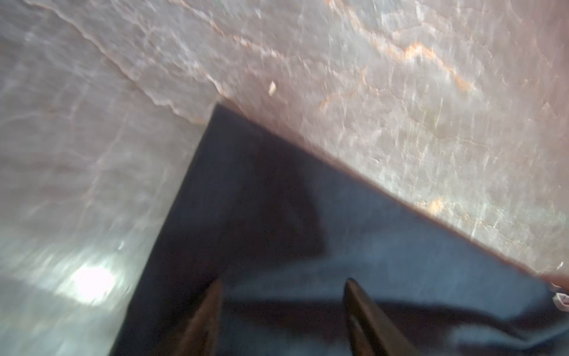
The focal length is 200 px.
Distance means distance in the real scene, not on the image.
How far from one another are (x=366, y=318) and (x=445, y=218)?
14.7 cm

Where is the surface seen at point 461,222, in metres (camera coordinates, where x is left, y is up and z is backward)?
(-0.159, -0.038, -0.178)

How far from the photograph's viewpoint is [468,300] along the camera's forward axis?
17.9 cm

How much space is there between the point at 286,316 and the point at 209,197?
0.077 metres

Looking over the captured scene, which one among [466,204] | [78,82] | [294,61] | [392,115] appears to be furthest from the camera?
[466,204]

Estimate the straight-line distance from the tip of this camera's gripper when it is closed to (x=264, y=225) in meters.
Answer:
0.031

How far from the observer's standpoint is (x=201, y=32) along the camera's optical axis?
0.095 metres

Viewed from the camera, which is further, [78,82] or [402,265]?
[402,265]

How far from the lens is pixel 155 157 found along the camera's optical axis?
0.090 meters

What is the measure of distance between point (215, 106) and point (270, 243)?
0.072 meters

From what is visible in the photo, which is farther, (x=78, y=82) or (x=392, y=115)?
(x=392, y=115)

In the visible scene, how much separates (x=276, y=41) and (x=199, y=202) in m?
0.089

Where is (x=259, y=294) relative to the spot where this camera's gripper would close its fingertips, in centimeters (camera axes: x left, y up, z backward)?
(1.2, -0.8, -1.4)

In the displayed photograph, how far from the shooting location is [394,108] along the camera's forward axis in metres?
0.142

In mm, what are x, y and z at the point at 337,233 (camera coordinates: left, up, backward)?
(-35, -34, -127)

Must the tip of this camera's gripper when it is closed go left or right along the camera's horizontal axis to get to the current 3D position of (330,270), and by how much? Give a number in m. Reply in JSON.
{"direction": "right", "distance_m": 0.031}

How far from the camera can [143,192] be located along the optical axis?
0.293 ft

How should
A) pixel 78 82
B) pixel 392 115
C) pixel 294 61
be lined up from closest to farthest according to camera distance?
pixel 78 82 < pixel 294 61 < pixel 392 115

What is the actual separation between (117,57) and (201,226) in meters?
0.076

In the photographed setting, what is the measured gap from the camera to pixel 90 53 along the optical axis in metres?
0.081

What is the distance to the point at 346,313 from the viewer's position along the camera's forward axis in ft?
0.300

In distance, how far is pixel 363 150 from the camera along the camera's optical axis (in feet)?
0.439

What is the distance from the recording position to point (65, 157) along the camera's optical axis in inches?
3.11

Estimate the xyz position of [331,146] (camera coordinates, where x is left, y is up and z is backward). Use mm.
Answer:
(-30, 18, -124)

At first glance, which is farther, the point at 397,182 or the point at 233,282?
the point at 397,182

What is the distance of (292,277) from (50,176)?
117mm

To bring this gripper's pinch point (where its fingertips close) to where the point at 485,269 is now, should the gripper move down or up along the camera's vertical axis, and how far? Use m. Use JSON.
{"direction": "down", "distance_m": 0.031}
